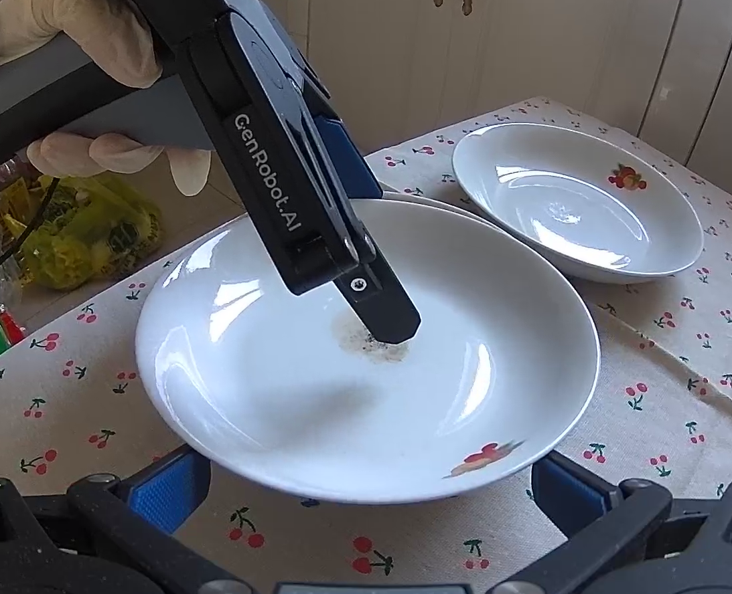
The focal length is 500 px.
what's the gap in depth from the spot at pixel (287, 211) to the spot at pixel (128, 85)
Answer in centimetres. 2.4 centimeters.
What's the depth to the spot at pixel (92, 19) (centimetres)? 12.6 centimeters.
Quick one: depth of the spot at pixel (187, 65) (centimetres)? 11.7 centimeters.
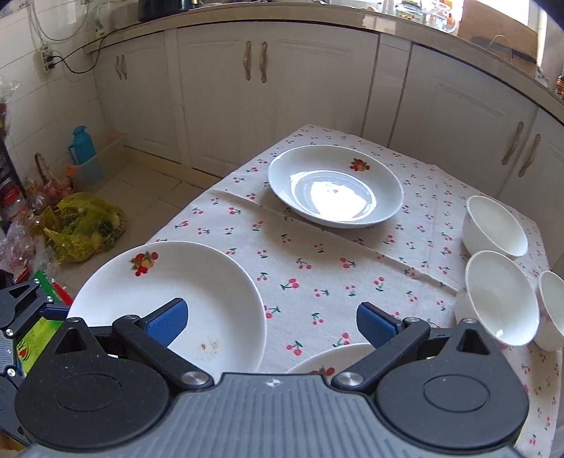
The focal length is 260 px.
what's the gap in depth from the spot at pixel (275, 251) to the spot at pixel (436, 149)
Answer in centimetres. 31.1 centimeters.
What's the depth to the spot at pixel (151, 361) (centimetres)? 6.2 centimeters.
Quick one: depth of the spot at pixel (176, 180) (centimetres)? 128.8 centimeters.
